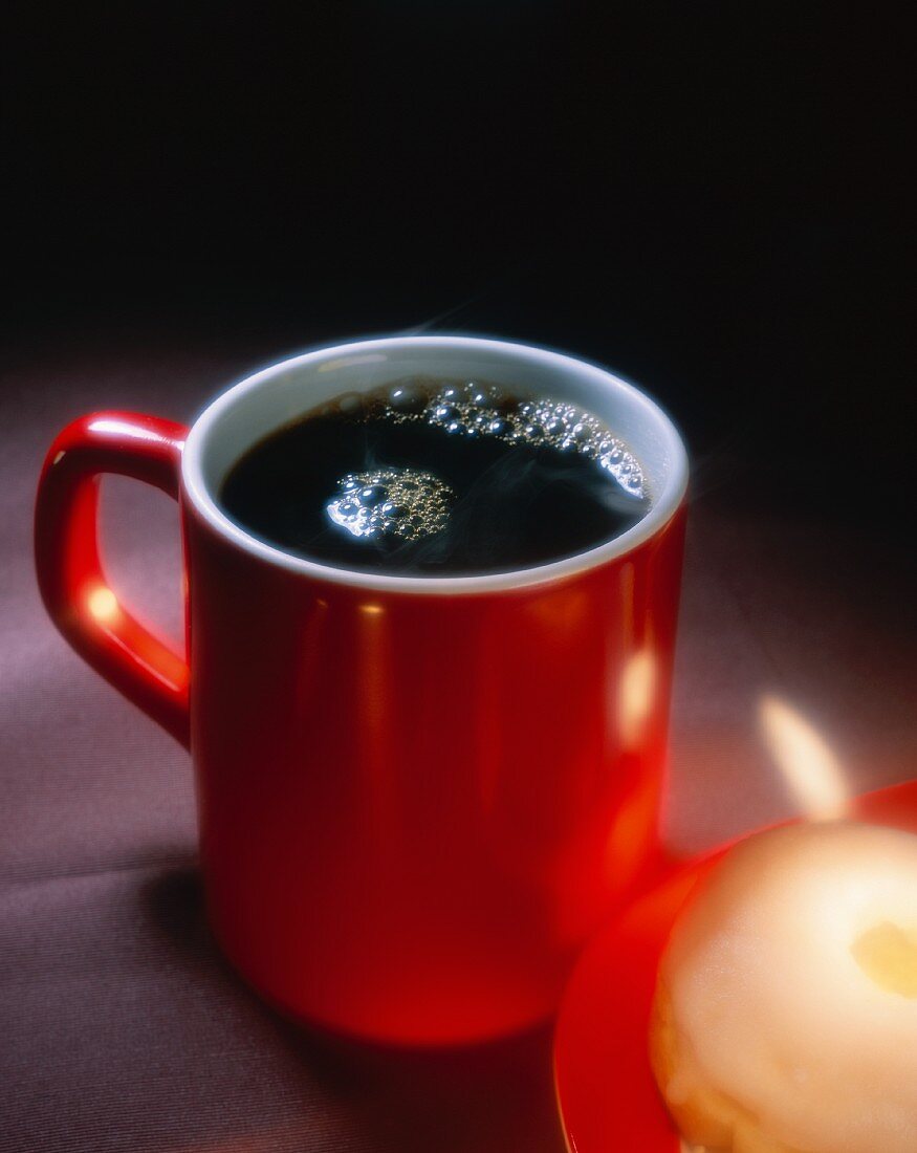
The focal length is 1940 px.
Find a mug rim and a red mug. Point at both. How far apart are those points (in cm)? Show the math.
Mug rim: pixel (434, 583), depth: about 27.7 cm
Red mug: pixel (392, 711), depth: about 28.4 cm
Offset in the image plane: about 2.0 cm
Depth offset = 28.4 - 27.7 = 0.7 cm
Straight-line distance = sqrt(offset in the image plane^2 + depth offset^2) = sqrt(2.0^2 + 0.7^2) = 2.1 cm
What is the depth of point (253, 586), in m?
0.285
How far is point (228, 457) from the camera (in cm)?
31.8
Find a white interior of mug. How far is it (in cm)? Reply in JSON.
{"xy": [449, 364], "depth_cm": 33.6}
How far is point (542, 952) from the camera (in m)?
0.310
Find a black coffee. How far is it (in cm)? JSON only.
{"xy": [438, 480], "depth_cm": 32.6}
